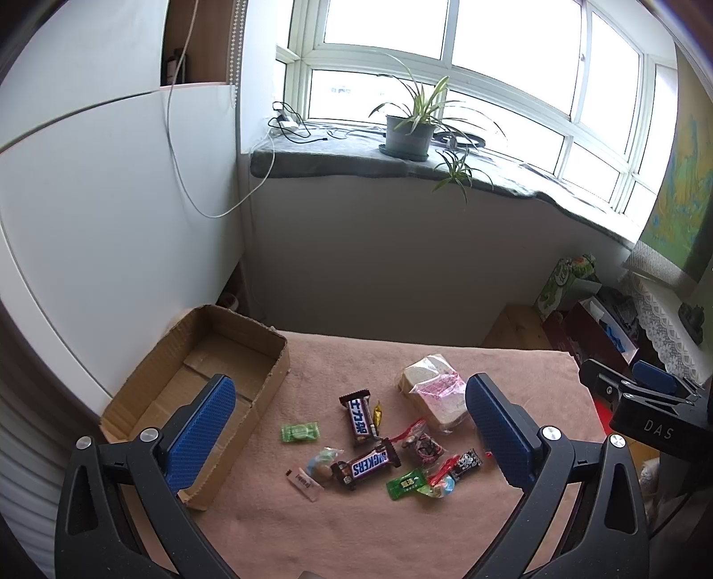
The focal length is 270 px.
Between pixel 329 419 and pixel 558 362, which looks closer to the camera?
pixel 329 419

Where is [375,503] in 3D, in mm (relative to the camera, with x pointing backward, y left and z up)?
(-266, -30, -255)

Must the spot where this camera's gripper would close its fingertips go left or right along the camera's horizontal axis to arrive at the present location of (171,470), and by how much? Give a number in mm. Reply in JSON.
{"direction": "left", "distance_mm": 53}

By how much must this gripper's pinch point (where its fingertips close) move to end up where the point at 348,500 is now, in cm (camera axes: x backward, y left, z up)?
(-13.6, 0.3, -21.3)

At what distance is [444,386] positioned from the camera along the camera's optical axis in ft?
1.24

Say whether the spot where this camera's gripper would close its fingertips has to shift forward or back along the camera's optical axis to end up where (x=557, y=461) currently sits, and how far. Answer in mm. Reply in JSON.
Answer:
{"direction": "back", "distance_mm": 82}

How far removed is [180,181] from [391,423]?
54.4 centimetres

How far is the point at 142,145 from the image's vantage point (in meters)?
0.27

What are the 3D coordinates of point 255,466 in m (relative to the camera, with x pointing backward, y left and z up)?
(-0.284, 0.121, -0.215)

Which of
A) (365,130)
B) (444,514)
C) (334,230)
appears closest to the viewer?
(444,514)

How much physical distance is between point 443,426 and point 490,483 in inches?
4.94

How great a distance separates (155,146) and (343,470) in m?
0.54

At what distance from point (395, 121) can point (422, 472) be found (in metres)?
0.79

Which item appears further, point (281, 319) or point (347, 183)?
point (281, 319)

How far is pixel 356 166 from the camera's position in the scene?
0.66 m

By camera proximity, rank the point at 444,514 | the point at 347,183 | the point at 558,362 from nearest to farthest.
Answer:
the point at 444,514 → the point at 558,362 → the point at 347,183

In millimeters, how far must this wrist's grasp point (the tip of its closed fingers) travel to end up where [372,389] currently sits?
287

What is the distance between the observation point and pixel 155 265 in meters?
0.38

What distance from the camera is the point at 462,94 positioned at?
1.08 metres

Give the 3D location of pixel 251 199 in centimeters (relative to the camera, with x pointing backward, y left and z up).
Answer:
(-73.1, 29.1, 28.2)

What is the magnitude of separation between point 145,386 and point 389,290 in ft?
2.62

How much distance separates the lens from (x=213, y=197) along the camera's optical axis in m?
0.57

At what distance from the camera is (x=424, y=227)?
2.563 ft

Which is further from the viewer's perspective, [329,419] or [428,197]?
[428,197]

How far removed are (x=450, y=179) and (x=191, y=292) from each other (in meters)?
0.66

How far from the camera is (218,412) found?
93 millimetres

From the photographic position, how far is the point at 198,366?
369 mm
